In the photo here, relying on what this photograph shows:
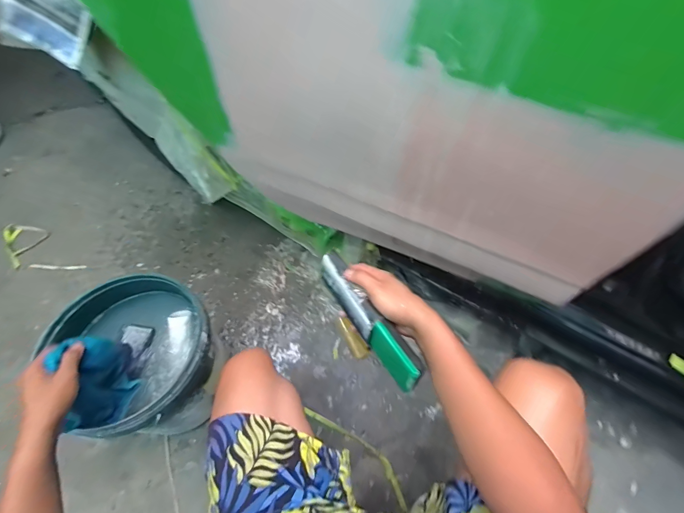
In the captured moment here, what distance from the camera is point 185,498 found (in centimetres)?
78.2

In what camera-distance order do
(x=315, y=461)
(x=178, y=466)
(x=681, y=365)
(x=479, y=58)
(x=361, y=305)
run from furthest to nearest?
(x=178, y=466) > (x=681, y=365) > (x=315, y=461) > (x=361, y=305) > (x=479, y=58)

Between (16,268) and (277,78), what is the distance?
43.88 inches

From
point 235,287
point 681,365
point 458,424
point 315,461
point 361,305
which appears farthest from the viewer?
point 235,287

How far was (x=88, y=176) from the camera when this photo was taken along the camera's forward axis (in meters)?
1.42

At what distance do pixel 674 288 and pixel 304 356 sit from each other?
0.81m

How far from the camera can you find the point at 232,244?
45.15 inches

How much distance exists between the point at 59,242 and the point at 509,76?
1468 mm

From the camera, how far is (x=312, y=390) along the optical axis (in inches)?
35.45

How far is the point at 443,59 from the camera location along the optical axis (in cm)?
37.5

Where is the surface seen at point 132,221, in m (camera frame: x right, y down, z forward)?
(-0.786, -0.131, 1.265)

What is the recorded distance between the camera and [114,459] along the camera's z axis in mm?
819

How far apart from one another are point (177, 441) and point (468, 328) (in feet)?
2.69

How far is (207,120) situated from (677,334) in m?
1.04

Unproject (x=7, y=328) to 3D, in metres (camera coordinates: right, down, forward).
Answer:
(-0.983, 0.212, 0.989)

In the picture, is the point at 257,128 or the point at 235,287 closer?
the point at 257,128

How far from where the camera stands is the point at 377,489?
0.78 meters

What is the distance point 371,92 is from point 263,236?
595mm

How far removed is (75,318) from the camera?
70.3cm

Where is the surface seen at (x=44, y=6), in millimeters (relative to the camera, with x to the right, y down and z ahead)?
(-554, -466, 628)

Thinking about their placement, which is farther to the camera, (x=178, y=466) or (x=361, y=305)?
(x=178, y=466)

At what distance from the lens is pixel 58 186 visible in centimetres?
144.3

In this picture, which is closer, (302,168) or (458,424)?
(458,424)
